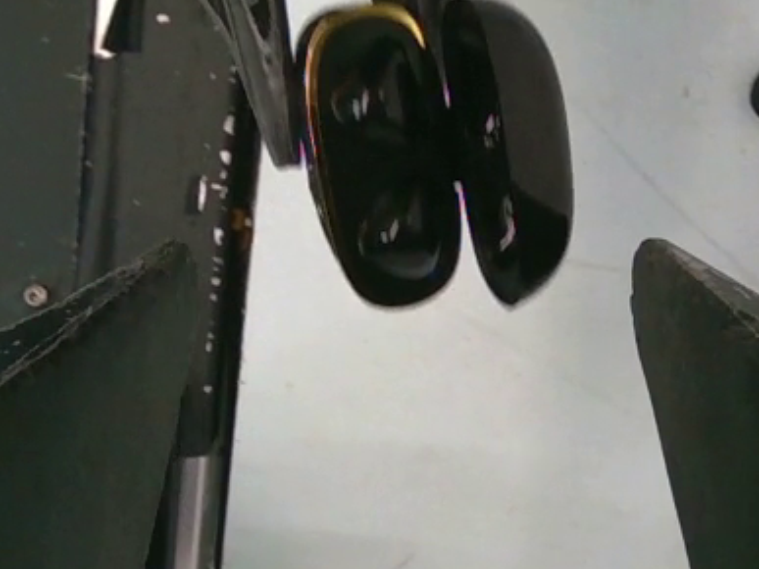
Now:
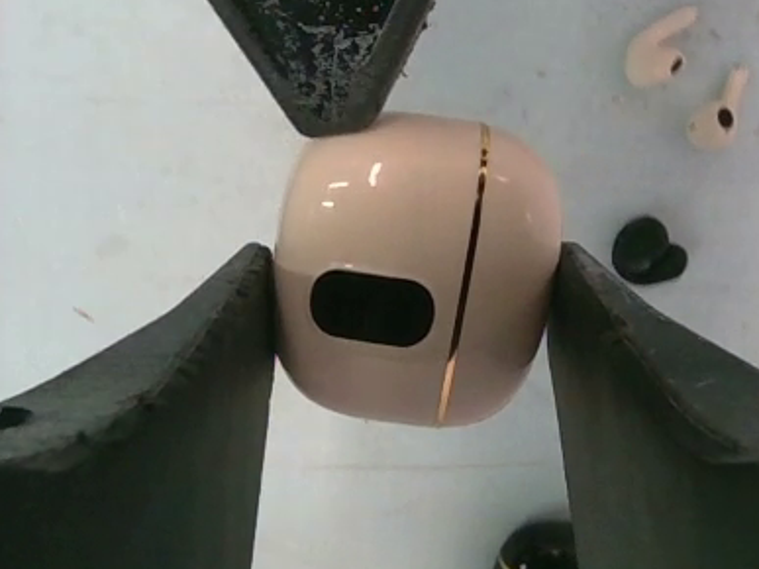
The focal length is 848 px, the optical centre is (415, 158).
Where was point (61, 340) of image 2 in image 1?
hidden
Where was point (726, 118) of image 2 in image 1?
out of view
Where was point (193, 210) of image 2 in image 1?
hidden
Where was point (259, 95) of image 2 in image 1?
out of view
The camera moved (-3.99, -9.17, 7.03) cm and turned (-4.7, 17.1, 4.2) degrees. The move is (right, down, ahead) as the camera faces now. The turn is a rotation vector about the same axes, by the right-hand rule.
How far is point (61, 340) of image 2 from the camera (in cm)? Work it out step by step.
In image 1: hidden, so can't triangulate
Depth by eye ≈ 24.6 cm
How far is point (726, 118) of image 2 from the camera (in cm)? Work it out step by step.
In image 1: out of view, so can't triangulate
Depth by eye ≈ 27.3 cm
